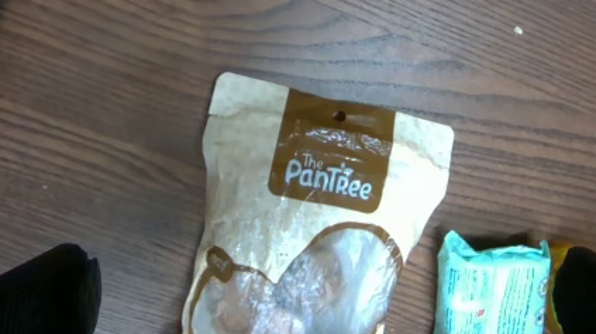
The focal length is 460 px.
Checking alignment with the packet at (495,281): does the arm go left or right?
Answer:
right
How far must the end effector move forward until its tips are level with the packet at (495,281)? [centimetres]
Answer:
approx. 14.2 cm
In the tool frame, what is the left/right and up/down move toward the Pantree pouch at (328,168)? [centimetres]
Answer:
right 1.0 cm, down 7.7 cm
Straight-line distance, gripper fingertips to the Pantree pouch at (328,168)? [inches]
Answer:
approx. 6.9 in
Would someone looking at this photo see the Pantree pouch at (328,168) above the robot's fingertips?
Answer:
yes
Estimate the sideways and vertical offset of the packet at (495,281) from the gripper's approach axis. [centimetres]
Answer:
right 11.6 cm, down 15.2 cm
